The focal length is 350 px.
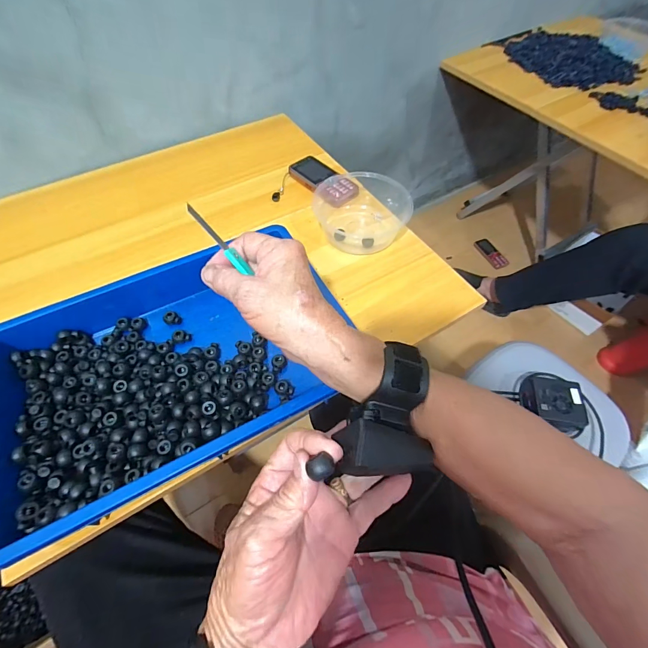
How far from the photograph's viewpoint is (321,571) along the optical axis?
0.750ft

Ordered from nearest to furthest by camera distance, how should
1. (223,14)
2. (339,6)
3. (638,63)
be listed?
(223,14) < (339,6) < (638,63)

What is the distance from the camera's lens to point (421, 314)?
0.46 meters

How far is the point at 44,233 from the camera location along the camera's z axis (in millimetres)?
552

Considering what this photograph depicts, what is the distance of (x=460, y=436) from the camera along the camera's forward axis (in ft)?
0.77

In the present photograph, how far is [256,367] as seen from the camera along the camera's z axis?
40.5 cm

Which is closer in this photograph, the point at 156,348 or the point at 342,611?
the point at 342,611

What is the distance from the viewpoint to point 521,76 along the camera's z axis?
0.85 metres

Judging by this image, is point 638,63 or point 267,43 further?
point 638,63

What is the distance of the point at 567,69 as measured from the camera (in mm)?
847

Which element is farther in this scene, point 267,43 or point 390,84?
point 390,84

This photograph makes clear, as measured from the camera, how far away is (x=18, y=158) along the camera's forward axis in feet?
1.85

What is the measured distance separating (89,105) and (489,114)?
1.22 meters

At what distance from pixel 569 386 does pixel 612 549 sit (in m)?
0.46

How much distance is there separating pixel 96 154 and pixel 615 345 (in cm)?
137.2

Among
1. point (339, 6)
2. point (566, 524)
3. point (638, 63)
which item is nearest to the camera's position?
point (566, 524)

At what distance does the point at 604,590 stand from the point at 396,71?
3.420ft

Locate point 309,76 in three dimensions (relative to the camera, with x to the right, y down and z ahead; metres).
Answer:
(-0.031, -0.526, 0.736)

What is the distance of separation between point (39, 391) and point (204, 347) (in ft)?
0.58

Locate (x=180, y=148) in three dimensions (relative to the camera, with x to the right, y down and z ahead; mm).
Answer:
(-283, -346, 684)

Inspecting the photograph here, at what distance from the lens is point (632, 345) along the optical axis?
98.5 centimetres

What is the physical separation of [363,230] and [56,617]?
0.59m

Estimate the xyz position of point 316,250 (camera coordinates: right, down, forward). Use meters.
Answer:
(-0.011, -0.112, 0.530)
